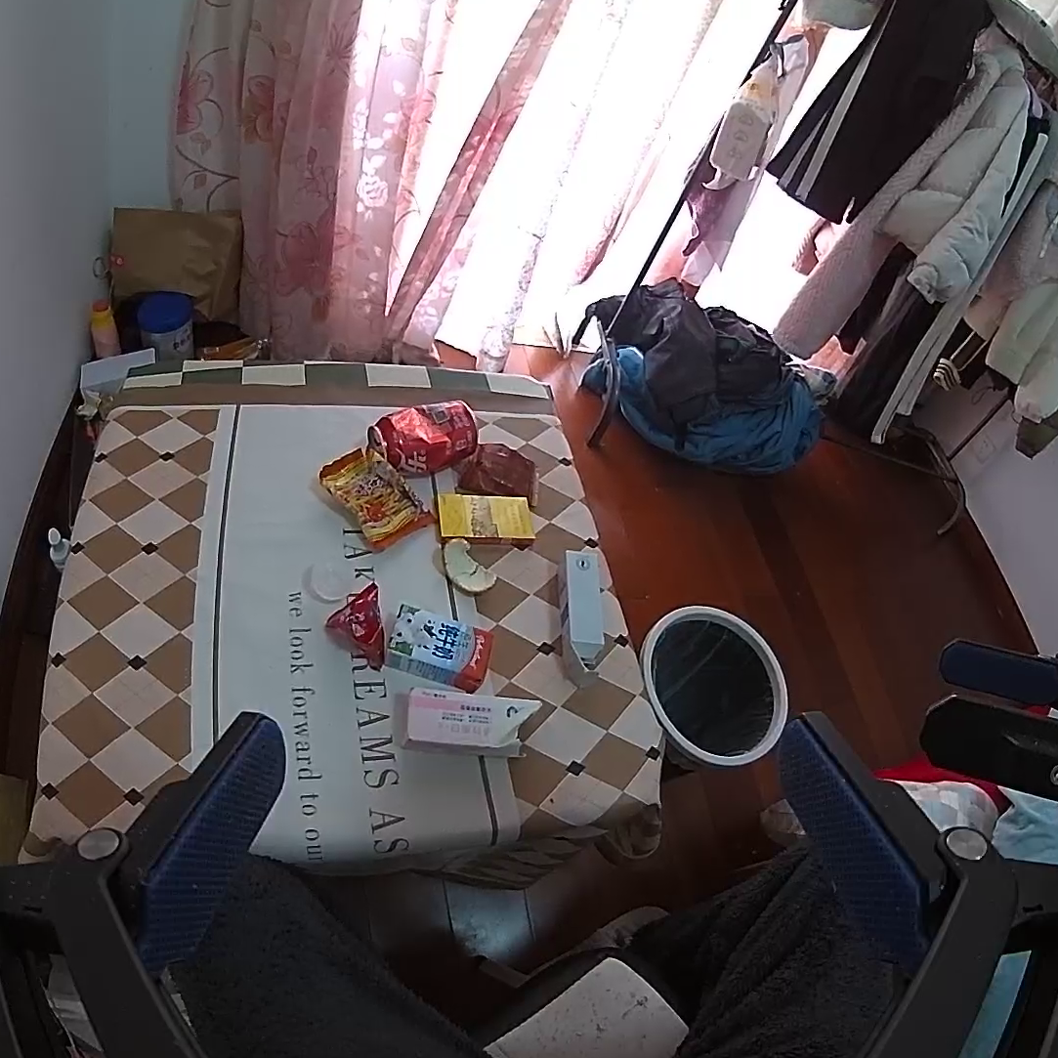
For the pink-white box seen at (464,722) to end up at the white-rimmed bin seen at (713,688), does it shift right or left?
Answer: right
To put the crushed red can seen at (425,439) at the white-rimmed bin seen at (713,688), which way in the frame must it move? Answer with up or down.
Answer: down
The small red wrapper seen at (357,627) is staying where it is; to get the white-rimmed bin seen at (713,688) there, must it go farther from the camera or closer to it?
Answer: closer
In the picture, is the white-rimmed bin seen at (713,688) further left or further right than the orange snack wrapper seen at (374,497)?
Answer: right
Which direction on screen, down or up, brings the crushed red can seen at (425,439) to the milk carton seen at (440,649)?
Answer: down
